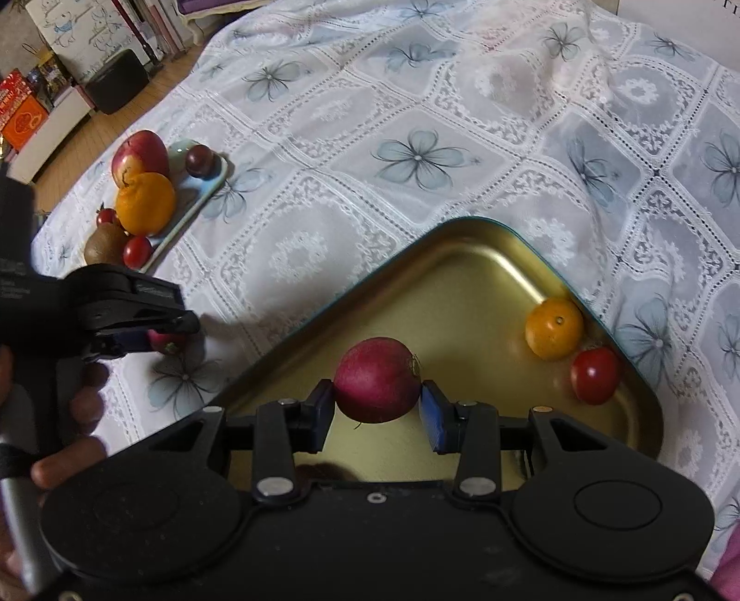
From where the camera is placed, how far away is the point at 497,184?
0.26 metres

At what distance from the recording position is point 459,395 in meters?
0.20

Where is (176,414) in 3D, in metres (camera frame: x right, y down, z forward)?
(-0.153, 0.083, 0.219)

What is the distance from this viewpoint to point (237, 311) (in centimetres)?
25.1

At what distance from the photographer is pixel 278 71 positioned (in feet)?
1.12

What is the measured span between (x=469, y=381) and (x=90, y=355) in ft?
0.74

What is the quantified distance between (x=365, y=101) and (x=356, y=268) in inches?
7.91

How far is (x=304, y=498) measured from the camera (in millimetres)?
54

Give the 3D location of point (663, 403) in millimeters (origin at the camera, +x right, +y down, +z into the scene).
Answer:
(187, 65, 163)

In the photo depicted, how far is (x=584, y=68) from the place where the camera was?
0.24m

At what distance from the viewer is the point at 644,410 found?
0.541 feet

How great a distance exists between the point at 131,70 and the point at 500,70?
2260mm

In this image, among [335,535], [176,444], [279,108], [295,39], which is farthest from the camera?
[295,39]

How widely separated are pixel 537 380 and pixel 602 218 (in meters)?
0.17

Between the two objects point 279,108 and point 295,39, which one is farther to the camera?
point 295,39

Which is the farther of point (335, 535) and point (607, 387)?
point (607, 387)

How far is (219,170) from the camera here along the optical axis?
1.063 feet
